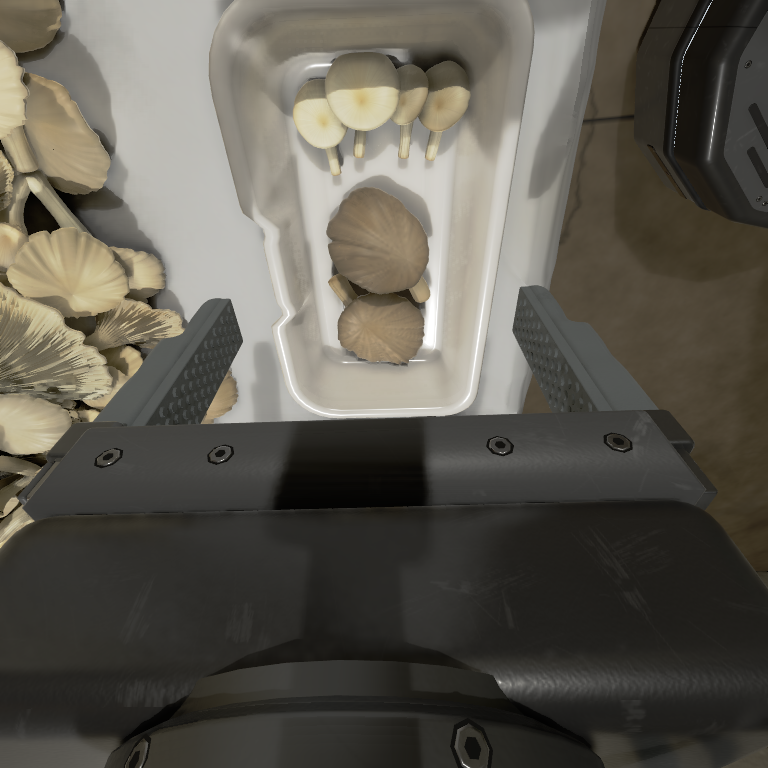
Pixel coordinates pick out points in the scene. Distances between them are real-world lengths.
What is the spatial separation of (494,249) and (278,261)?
8.9 cm

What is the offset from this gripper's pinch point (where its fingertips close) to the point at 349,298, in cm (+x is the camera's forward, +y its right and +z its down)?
(4.0, -1.4, -1.5)

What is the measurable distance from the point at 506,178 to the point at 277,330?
0.115 meters

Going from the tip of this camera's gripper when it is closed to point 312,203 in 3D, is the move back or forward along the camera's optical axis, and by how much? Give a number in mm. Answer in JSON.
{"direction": "forward", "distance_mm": 20}

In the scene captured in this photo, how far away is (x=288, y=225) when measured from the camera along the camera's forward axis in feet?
0.551

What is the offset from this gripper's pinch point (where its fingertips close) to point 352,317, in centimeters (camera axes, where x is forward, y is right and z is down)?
(3.7, -1.2, -0.5)

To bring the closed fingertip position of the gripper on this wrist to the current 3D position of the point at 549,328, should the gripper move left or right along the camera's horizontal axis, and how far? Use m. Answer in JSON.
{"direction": "right", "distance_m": 0.056}

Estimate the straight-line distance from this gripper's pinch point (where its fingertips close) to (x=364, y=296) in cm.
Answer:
3.6

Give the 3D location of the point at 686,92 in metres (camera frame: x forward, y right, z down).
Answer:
(0.609, 0.457, -0.440)

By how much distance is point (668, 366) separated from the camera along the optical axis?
1.207 metres

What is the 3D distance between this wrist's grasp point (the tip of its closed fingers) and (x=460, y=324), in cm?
5.8

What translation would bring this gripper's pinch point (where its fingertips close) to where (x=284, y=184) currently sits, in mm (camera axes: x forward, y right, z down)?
(5, -38, -55)

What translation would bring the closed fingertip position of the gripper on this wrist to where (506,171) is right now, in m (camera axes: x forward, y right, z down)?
(-0.017, 0.047, -0.049)

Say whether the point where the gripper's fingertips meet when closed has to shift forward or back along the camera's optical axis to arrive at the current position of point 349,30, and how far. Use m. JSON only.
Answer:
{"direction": "back", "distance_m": 0.032}

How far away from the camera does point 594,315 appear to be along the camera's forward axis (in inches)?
42.94

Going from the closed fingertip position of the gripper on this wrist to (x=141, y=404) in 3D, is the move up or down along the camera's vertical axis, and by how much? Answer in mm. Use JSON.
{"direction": "down", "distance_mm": 33}

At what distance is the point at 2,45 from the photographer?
0.382 ft

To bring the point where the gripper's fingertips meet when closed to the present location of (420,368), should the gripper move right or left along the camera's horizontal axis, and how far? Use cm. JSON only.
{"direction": "right", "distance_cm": 2.5}

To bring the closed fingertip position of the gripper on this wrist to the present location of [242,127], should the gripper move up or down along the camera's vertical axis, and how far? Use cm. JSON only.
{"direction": "up", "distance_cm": 6.0}

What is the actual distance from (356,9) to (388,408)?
16.3cm
